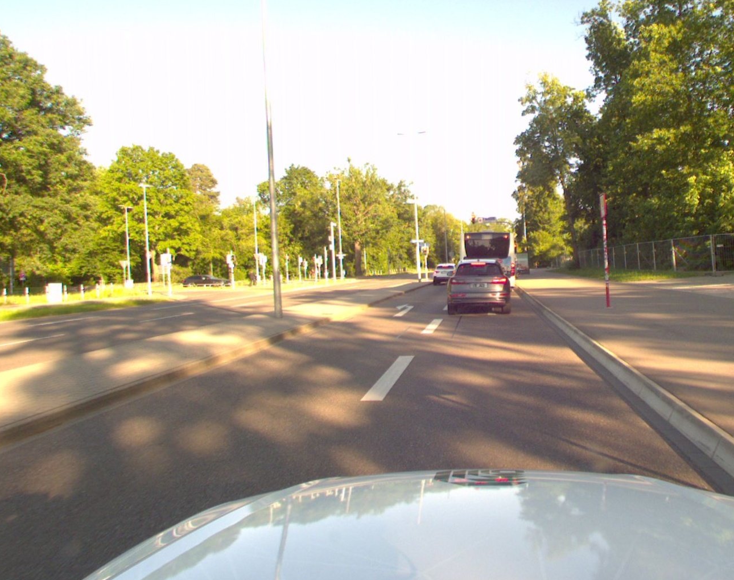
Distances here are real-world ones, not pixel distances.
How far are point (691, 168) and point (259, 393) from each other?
3132cm

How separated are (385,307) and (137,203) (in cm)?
7554

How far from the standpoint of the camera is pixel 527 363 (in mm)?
8104

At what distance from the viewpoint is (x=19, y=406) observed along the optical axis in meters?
6.52

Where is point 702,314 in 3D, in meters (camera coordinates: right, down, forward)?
(7.19, 0.55, 10.67)

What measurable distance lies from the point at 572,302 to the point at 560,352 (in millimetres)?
8074

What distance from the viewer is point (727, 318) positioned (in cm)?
975

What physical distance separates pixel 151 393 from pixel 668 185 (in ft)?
106

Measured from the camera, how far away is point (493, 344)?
10.2m

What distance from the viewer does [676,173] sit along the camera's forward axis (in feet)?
95.5

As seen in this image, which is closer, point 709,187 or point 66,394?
point 66,394

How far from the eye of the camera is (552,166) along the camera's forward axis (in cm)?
4942

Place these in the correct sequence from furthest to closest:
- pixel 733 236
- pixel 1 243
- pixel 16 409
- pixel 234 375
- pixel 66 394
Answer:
pixel 1 243, pixel 733 236, pixel 234 375, pixel 66 394, pixel 16 409

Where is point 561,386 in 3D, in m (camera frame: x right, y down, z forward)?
(2.42, 1.18, 6.51)

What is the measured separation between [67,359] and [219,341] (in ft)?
7.75

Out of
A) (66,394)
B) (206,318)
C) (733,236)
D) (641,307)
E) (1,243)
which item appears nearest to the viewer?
(66,394)

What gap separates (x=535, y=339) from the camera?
10582 mm

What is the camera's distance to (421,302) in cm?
2162

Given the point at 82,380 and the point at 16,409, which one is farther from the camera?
the point at 82,380

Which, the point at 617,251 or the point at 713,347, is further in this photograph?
the point at 617,251

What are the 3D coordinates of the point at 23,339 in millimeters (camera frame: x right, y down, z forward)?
(-7782, 1100, 14887)

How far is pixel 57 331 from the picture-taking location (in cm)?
1684

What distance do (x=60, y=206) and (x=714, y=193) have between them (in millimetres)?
42825
